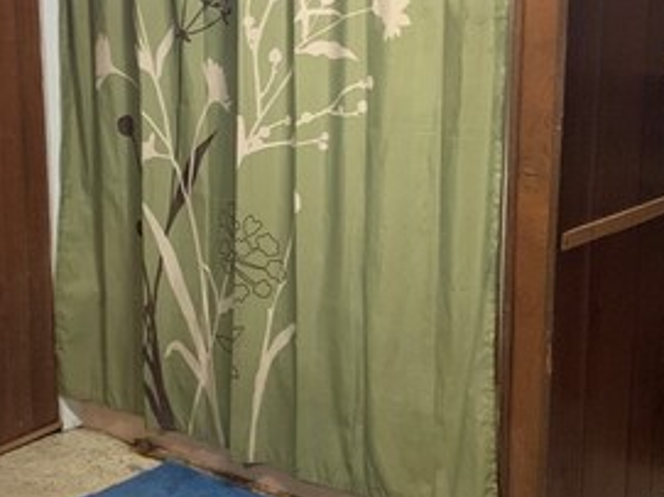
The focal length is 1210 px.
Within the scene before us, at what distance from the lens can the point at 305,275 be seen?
297 centimetres

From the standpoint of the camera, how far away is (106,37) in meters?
3.26

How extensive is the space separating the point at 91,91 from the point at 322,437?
1151 mm

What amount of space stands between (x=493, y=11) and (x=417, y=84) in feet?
0.80

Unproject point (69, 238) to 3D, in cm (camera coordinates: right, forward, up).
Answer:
(-76, 346, 3)

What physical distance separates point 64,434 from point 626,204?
1.77 meters

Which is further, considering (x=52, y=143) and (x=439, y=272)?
(x=52, y=143)

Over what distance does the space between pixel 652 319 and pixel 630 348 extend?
127 mm

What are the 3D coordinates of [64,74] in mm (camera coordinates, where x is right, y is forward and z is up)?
(-760, 3369, 496)

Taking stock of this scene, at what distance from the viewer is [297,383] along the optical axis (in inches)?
120

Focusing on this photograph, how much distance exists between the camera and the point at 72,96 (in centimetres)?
338

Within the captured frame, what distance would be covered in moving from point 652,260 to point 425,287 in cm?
61

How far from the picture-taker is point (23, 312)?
343 centimetres

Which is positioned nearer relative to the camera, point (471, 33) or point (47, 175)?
point (471, 33)

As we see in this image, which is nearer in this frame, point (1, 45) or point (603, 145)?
point (603, 145)

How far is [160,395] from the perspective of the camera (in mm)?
3380

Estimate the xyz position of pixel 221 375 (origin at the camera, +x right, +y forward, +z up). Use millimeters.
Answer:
(-297, 3238, -341)

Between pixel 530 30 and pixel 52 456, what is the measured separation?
184cm

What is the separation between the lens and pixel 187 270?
3233 mm

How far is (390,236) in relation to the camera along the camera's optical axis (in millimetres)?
2818

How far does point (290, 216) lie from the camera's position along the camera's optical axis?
118 inches
